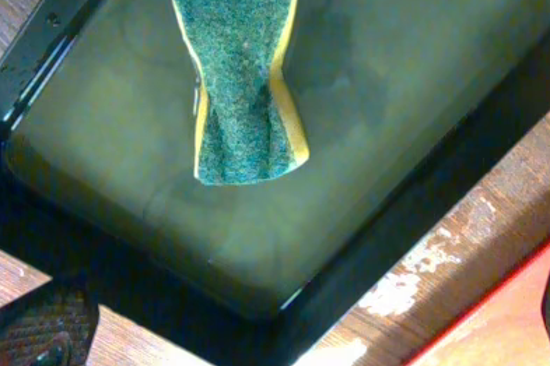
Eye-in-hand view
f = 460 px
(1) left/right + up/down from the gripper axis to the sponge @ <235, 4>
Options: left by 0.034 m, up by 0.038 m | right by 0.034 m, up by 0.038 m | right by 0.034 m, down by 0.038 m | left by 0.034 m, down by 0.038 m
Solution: left by 0.034 m, up by 0.038 m
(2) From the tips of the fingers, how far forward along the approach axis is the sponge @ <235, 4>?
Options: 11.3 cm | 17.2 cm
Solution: 11.3 cm
